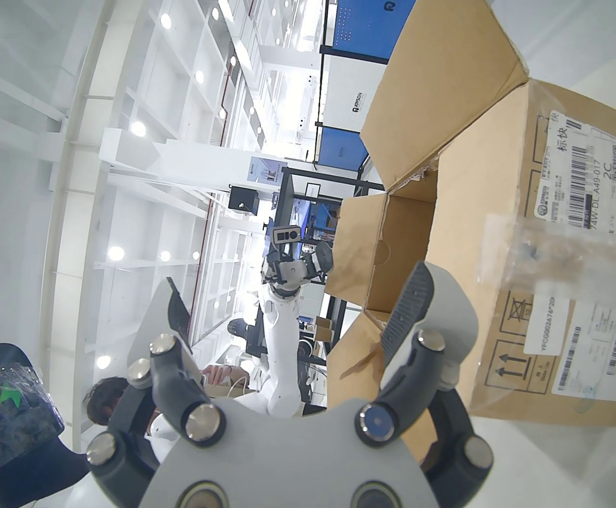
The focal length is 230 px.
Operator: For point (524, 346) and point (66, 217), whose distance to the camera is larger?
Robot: Point (66, 217) is deeper.
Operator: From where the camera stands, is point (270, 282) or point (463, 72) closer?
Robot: Point (463, 72) is the nearer one.
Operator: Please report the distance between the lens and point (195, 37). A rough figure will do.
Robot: 384 cm.
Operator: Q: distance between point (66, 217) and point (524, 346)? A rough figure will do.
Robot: About 460 cm apart.
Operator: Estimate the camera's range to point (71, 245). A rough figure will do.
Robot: Somewhere near 313 cm.
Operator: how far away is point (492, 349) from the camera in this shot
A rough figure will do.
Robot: I'd estimate 14 cm.
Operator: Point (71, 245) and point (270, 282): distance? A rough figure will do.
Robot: Best guess: 415 cm.
